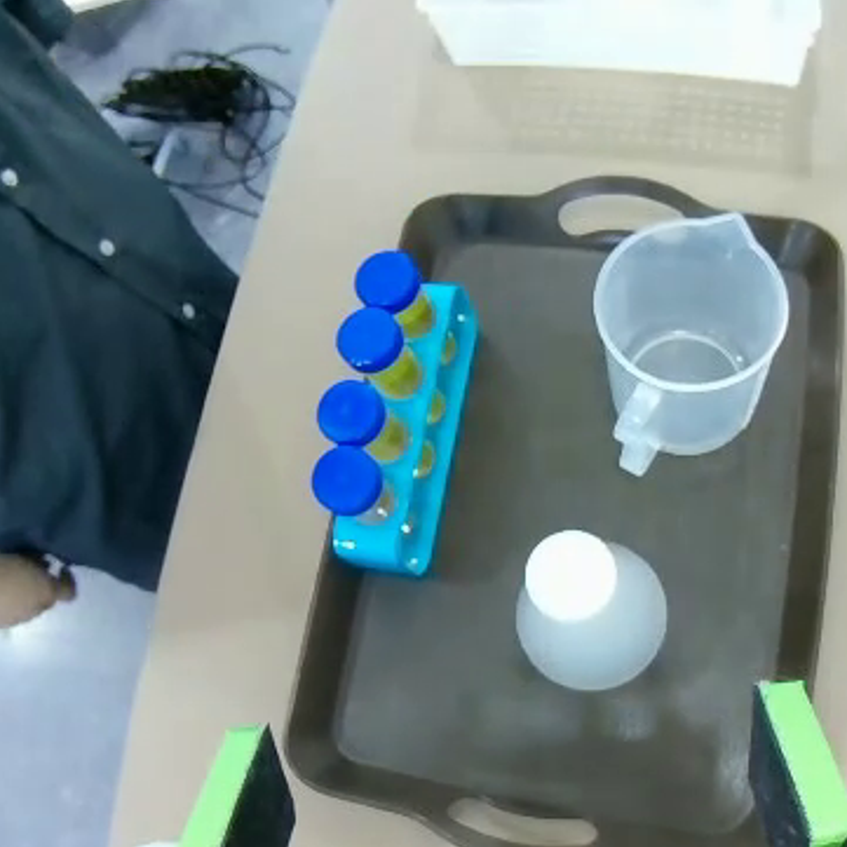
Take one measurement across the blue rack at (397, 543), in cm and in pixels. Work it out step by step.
True span ≈ 17.3 cm
Opposite edges: (375, 569), (446, 285)
Span in the image = √((446 − 375)² + (569 − 285)²) = 293 px
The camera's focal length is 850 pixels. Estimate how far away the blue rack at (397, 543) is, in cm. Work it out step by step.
Depth = focal length × true span ÷ span in the image = 850 × 17.3 ÷ 293 = 50.2 cm
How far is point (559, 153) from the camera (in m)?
0.576
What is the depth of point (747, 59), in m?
0.532
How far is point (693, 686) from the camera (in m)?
0.455
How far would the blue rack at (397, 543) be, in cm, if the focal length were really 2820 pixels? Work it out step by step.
Depth = focal length × true span ÷ span in the image = 2820 × 17.3 ÷ 293 = 166.5 cm
